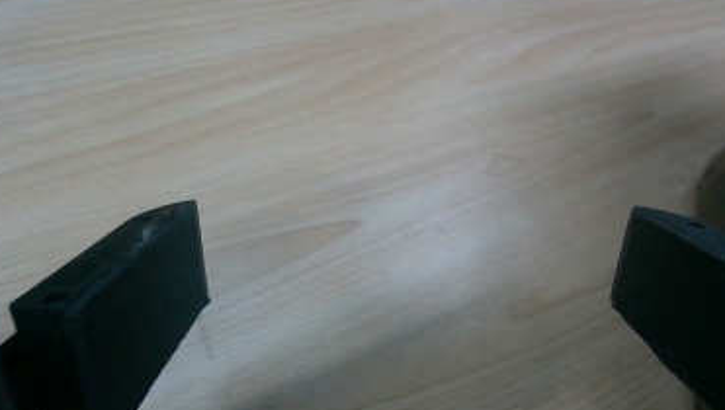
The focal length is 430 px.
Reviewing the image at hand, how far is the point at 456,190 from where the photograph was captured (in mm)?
176

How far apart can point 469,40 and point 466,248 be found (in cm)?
13.2

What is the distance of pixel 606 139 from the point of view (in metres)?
0.20

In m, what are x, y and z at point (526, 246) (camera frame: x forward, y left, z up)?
(0.166, -0.065, -0.017)

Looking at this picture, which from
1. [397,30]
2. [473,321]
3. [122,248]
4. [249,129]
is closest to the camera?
[122,248]

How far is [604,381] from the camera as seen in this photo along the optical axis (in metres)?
0.14

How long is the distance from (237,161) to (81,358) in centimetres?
11.9

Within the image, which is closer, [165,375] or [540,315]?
[165,375]

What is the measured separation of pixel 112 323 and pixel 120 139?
0.13 metres

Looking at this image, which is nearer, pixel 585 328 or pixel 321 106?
pixel 585 328

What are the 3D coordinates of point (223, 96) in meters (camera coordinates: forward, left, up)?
(0.188, 0.061, 0.048)

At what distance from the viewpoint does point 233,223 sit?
155 millimetres

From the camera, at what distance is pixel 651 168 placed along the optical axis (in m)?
0.20

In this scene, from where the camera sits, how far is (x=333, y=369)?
0.13 metres

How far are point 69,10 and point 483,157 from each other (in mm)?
209

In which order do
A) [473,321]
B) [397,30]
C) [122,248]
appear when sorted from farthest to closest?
[397,30], [473,321], [122,248]

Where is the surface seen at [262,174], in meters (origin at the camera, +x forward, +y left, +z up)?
(0.168, 0.039, 0.012)

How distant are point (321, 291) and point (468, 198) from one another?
0.238 feet

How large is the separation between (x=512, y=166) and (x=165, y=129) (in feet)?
0.49

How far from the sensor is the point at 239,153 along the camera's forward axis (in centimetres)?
17.2

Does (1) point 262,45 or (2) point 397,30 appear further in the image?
(2) point 397,30

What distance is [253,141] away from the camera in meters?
0.18

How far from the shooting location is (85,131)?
0.17 metres
